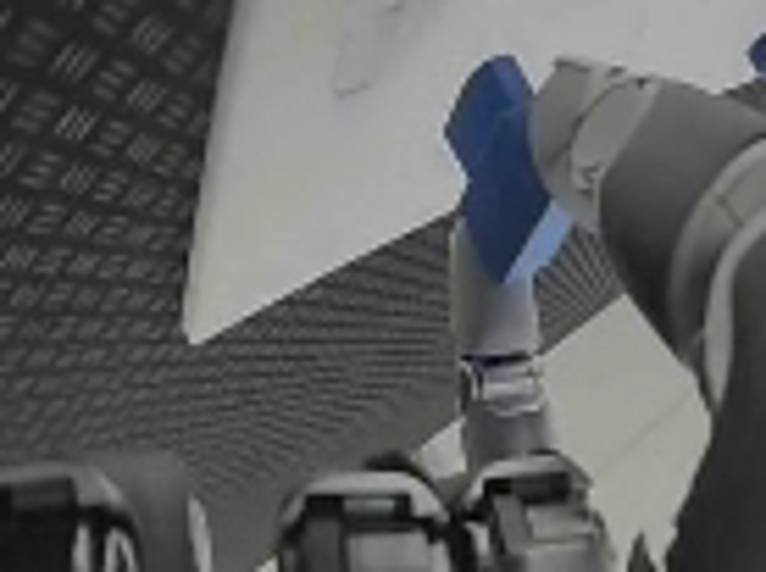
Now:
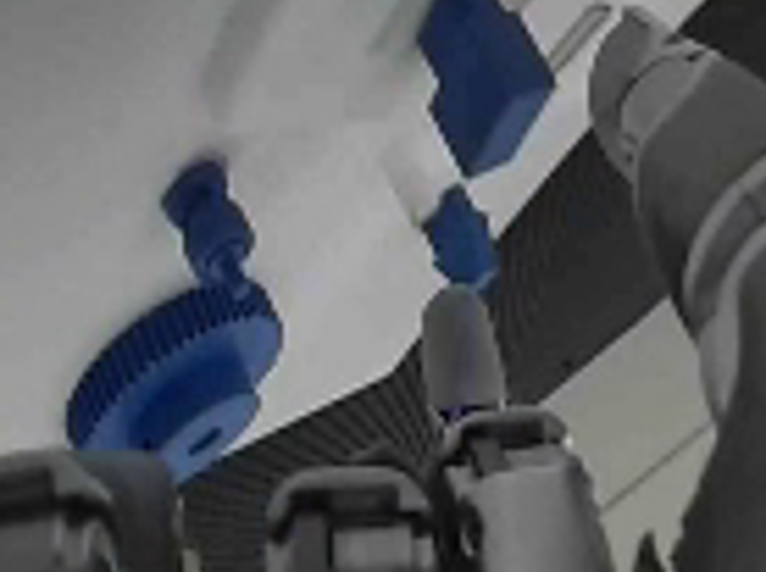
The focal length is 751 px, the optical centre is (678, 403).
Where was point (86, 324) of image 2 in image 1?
out of view
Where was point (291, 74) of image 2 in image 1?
out of view
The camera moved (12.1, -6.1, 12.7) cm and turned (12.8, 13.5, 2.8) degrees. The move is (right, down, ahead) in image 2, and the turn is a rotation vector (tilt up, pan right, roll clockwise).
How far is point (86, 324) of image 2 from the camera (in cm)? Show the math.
Match in image 1: out of view, so can't triangulate
Depth by eye ≈ 13.3 cm
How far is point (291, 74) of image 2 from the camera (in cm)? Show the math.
Match in image 1: out of view, so can't triangulate
Depth by eye ≈ 12.4 cm
